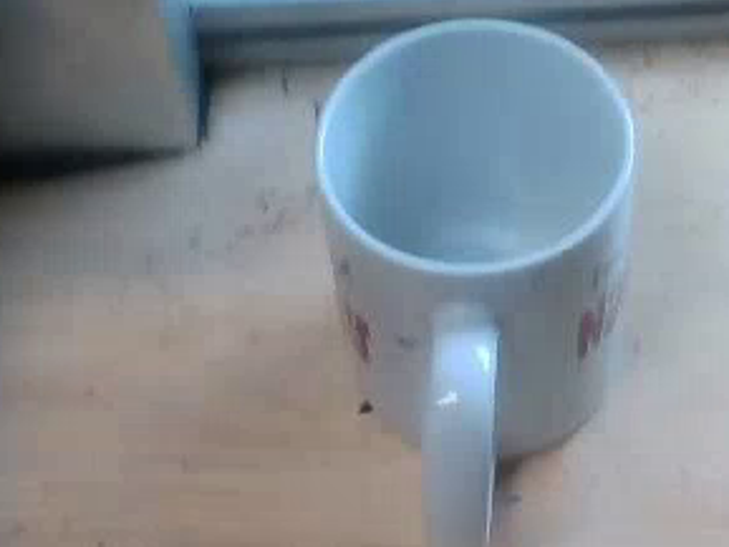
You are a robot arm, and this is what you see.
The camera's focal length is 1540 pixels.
The estimated depth of the empty white mug seen at 478,220 from the camera is 0.45 m.
The spot at pixel 243,397 lies at roughly 0.46 m from the camera.
The camera is separated from the spot at pixel 69,215 by 0.50 m.
The distance from the spot at pixel 208,160 to the empty white mug seen at 478,220 is 0.11 m.
The spot at pixel 198,273 has a depth from the camera of 0.49 m.
